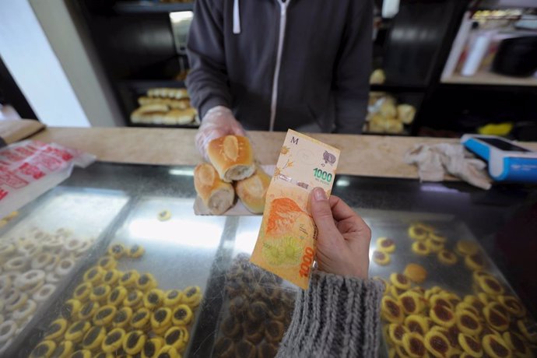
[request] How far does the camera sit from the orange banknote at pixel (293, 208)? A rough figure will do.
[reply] 0.32 metres.
